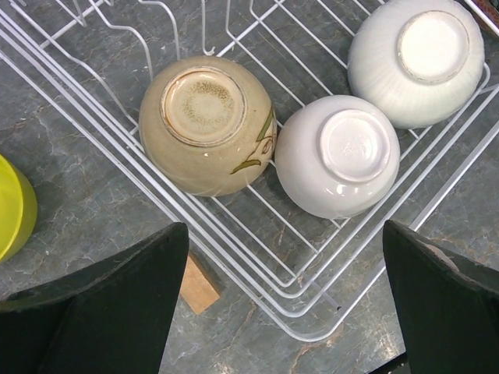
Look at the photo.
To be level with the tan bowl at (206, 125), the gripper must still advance 10.5 centimeters.
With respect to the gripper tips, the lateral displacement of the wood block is 7.3 centimeters left.
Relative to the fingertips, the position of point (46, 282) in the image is lower.
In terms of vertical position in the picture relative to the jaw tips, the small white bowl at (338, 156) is further up.
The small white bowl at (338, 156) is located 12.5 centimeters from the end effector's fingertips.
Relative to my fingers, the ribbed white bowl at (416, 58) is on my right.
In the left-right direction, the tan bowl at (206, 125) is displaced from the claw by 5.5 centimeters left.
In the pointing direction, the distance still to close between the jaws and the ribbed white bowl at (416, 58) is 16.0 centimeters.
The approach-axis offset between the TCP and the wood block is 4.0 centimeters.
